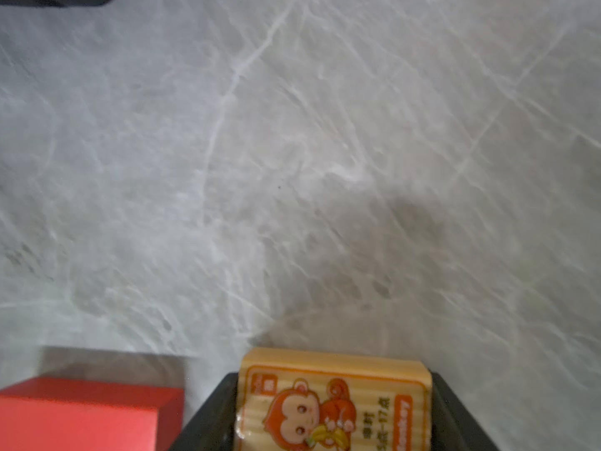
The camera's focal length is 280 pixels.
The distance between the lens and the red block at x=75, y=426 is 3.9 inches.
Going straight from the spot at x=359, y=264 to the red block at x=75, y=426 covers 4.2 inches.
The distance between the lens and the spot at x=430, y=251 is 3.9 inches.
